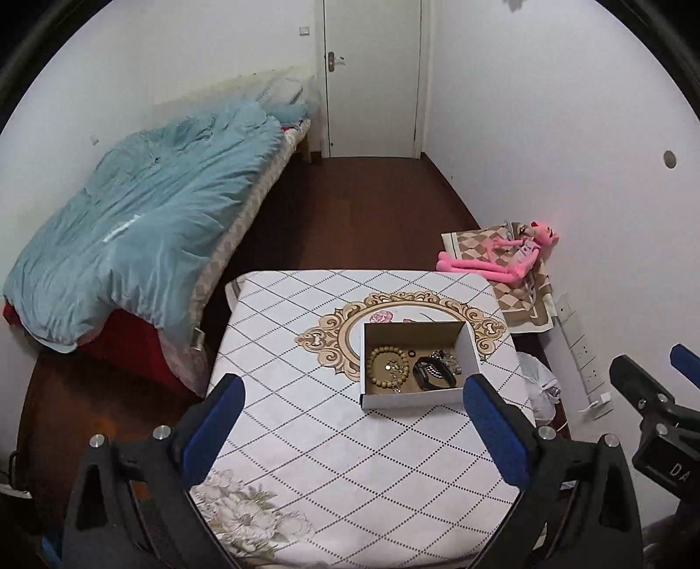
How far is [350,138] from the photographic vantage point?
86.07 inches

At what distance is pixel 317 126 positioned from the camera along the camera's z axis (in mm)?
2079

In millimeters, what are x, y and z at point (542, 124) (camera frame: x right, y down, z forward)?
(733, -664, 671)

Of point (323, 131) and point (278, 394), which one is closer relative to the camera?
point (278, 394)

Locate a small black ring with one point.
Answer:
[411,353]

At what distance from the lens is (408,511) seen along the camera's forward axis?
0.288m

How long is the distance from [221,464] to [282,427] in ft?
0.408

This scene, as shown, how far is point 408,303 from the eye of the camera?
1.797 ft

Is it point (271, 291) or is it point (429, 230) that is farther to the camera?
point (429, 230)

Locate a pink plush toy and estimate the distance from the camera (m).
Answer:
(502, 258), 0.978 m

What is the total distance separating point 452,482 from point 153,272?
2.183ft

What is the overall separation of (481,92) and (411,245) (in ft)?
3.342

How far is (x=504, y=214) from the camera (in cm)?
110.5

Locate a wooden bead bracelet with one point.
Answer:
(376, 367)

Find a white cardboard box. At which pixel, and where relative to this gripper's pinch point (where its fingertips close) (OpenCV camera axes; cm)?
(411, 401), offset (9.0, 12.0, 24.3)

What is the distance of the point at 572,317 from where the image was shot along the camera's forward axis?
2.258 feet

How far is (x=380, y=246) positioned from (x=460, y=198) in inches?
28.90

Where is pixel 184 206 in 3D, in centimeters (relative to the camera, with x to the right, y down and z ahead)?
(-43.5, -23.6, 57.2)

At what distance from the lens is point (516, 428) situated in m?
0.069

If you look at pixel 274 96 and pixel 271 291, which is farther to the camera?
pixel 274 96

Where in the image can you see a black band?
(432, 380)

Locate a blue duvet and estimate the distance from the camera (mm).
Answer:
[145,228], 474 mm

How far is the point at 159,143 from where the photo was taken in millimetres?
1382
